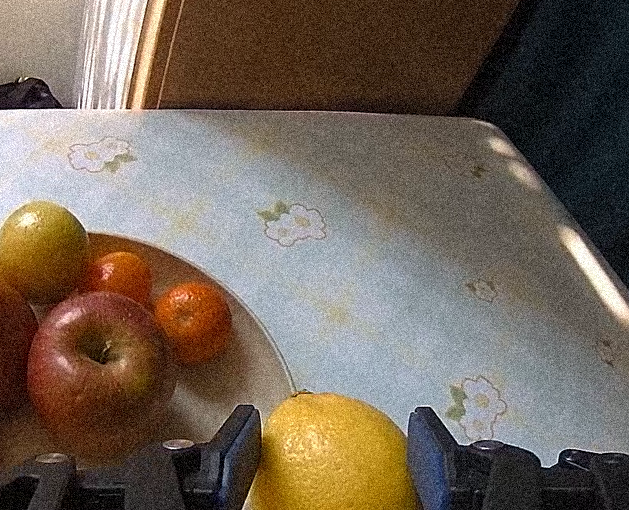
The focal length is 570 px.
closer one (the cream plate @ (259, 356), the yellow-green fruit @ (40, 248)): yellow-green fruit
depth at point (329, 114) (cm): 48.3
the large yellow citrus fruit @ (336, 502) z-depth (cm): 13.1
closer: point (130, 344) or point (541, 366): point (130, 344)
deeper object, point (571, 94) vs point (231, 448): point (571, 94)
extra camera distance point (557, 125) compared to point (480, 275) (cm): 15.9
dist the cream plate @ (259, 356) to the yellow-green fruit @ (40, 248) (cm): 11.4
